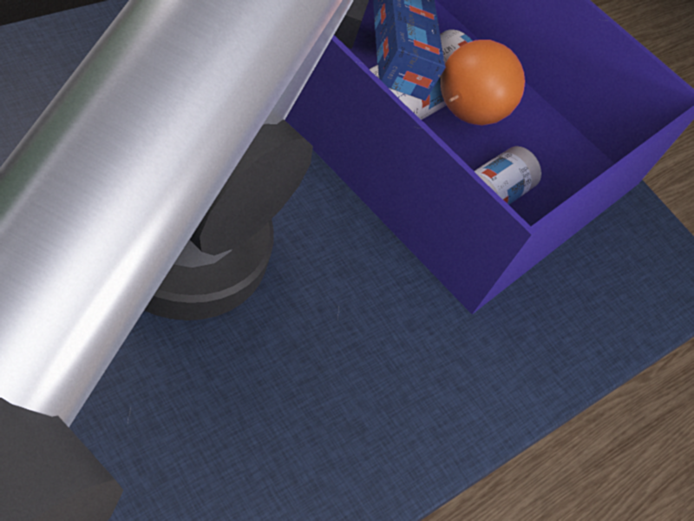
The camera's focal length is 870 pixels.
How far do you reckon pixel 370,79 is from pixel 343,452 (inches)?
11.3 inches
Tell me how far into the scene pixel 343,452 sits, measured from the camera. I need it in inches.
25.0 inches
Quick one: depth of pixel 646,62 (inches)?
31.1 inches
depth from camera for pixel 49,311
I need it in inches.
12.3 inches
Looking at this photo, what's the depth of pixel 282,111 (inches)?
21.7 inches
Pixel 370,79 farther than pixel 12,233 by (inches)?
14.5 inches
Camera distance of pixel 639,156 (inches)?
28.6 inches
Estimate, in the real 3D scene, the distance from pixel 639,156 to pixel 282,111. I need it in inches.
13.1 inches
